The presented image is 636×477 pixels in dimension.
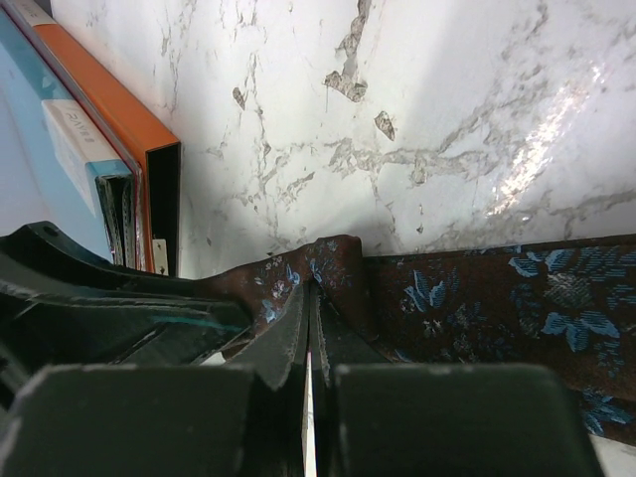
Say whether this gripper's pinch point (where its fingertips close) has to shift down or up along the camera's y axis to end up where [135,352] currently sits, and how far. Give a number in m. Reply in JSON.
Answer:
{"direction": "down", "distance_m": 0.028}

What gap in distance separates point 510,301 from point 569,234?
21 mm

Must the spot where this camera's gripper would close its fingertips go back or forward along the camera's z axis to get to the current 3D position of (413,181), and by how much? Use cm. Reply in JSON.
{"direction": "back", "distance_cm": 3.3}

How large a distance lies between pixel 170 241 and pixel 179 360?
0.377 feet

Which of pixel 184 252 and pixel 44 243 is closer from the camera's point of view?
pixel 44 243

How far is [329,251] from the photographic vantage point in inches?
5.07

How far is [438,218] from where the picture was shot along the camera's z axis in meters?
0.113

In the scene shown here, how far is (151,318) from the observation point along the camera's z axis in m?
0.168

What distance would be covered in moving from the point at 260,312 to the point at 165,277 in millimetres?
61

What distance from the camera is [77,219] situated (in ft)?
1.001

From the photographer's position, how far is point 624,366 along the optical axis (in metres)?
0.079

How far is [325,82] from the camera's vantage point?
13.0cm

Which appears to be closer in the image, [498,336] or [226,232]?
[498,336]

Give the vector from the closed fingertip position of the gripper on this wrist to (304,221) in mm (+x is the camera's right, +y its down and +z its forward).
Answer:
(-3, -28, 11)

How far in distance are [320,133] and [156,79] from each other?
137 mm

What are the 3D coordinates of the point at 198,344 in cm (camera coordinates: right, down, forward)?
(-5.3, 4.7, 17.3)

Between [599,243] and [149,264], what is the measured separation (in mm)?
252

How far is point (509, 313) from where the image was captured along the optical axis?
96 millimetres

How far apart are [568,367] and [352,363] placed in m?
0.052

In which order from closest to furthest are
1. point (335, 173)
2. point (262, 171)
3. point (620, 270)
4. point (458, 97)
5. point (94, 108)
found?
1. point (620, 270)
2. point (458, 97)
3. point (335, 173)
4. point (262, 171)
5. point (94, 108)

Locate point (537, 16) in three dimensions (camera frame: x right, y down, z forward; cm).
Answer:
(4.7, -4.8, 8.2)

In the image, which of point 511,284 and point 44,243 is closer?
point 511,284

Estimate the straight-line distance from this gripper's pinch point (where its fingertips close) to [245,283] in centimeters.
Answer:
3.8

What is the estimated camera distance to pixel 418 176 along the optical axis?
11.4 centimetres

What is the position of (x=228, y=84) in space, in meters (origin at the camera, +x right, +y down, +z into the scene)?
(-0.039, -0.069, 0.172)

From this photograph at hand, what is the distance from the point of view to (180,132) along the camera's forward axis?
21.9cm

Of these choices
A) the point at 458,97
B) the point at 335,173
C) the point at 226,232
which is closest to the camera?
the point at 458,97
